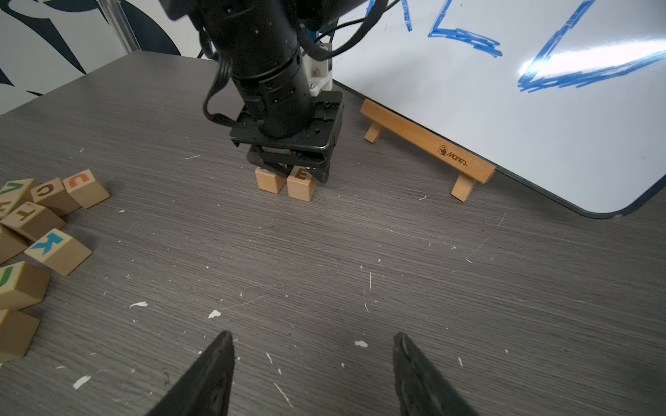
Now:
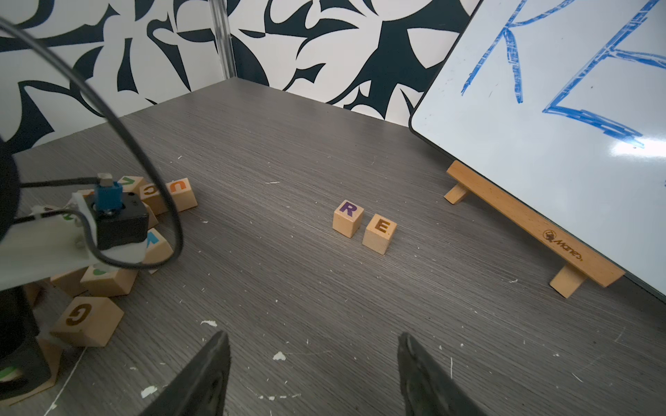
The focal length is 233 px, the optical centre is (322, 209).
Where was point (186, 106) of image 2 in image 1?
[82, 92]
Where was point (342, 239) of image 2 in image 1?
[270, 196]
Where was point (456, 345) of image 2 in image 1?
[374, 261]
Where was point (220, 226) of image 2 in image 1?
[138, 212]
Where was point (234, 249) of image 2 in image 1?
[157, 231]
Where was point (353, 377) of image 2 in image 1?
[285, 311]
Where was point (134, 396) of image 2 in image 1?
[66, 391]
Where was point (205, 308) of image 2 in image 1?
[133, 292]
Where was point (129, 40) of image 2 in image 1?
out of view
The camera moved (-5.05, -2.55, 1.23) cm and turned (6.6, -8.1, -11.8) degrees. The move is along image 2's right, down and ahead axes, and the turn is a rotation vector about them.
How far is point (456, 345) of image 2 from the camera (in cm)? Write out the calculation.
Same point in image 1: (374, 261)
Lens distortion: small, but non-square pixels can throw off triangulation
Depth by eye ≈ 21.7 cm
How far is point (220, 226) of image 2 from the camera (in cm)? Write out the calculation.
Same point in image 1: (138, 212)
Lens distortion: small
Without the rotation = (138, 212) rotated by (-6.6, 8.1, 11.8) degrees = (187, 206)
Parallax in x = 187 - 220 = -33 px
Pixels from centre = 187 - 322 = -135 px
Depth = (focal length × move right - pixels from centre × move ahead) / parallax = (233 × (-5.05) - (-135) × 1.23) / (-33) = (-1176.65 - (-166.05)) / (-33) = -1010.6 / (-33) = 30.6 cm
